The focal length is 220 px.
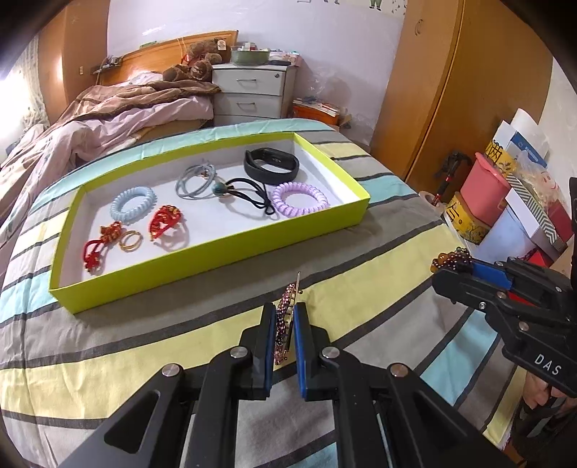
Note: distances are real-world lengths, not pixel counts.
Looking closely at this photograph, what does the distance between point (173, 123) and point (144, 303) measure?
0.964 meters

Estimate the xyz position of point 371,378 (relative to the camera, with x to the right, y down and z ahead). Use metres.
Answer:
(0.031, 0.047, 0.068)

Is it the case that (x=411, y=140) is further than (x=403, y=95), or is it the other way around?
(x=403, y=95)

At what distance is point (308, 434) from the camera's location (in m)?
0.095

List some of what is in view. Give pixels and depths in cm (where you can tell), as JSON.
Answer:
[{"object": "black wristband", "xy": [271, 166]}, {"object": "purple coil tie", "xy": [299, 199]}, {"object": "black cord tie", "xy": [249, 194]}, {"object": "lime-green tray", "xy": [224, 248], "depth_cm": 14.5}, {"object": "blue coil tie", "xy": [133, 203]}, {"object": "rumpled duvet", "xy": [119, 119], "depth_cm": 54.8}]

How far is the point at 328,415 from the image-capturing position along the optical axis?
0.103 metres

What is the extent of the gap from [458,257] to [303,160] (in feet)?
0.692

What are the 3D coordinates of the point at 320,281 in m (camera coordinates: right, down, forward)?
(0.026, 0.022, 0.165)

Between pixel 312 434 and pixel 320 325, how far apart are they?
0.241 ft

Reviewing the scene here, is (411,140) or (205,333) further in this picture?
(411,140)

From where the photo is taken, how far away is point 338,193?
0.223 meters

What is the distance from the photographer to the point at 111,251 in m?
0.152

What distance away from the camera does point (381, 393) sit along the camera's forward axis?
0.205 ft

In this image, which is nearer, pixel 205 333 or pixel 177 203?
pixel 205 333

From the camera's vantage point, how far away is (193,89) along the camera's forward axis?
2.689 feet

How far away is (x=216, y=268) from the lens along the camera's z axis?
16.0 centimetres

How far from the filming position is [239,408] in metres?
0.103

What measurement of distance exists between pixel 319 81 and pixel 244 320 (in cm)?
154.4
